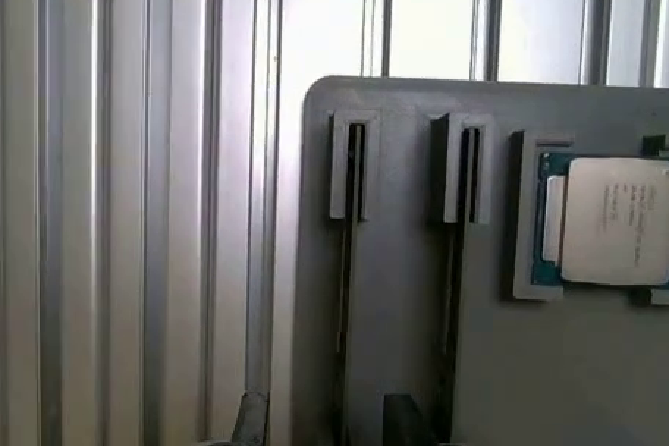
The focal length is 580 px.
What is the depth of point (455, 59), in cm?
20.9
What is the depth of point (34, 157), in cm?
21.6
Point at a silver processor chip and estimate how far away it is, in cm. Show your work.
Position in the image: (622, 200)
Opposite edges: (621, 159), (621, 283)
Span in pixels = 283 - 159 = 124 px
True span ≈ 4.1 cm
Distance from the camera = focal length * true span / span in pixels = 580 * 4.1 / 124 = 19.2 cm
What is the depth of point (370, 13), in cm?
21.1
